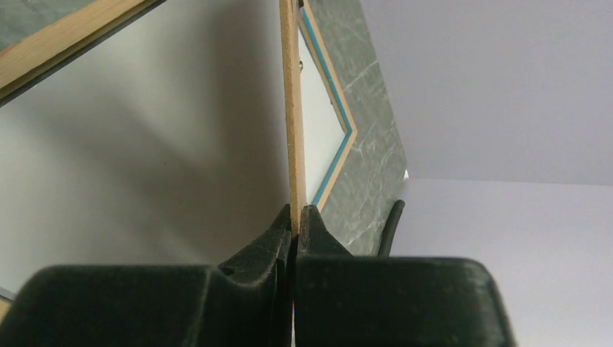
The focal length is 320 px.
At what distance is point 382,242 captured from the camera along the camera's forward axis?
28.37 inches

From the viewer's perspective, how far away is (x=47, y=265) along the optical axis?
0.21 m

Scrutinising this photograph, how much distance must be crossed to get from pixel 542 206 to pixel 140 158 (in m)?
0.81

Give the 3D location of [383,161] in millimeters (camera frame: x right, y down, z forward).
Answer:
(175, -28, 731)

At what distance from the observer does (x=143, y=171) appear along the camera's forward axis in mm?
266

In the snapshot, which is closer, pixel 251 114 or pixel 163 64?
pixel 163 64

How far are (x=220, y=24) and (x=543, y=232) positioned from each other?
2.426 feet

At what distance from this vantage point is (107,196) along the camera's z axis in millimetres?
244

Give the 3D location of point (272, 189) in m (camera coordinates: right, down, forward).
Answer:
(-0.042, 0.020, 0.406)

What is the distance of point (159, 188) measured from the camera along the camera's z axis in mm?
280

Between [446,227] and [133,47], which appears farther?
[446,227]

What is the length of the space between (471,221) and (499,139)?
0.659 feet

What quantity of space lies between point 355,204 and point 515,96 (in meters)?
0.38

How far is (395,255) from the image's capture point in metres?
0.78

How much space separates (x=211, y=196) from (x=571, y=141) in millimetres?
717

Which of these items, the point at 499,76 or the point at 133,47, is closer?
the point at 133,47

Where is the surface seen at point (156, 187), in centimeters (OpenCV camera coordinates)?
(-12.8, 1.2, 27.6)

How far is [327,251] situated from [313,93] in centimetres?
40.2

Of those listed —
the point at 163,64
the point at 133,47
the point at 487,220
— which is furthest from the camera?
the point at 487,220

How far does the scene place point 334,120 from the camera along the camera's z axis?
20.44 inches

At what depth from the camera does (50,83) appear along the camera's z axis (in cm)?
21.1

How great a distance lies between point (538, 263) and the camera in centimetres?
63.5

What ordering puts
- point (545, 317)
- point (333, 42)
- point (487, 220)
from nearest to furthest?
point (333, 42) → point (545, 317) → point (487, 220)
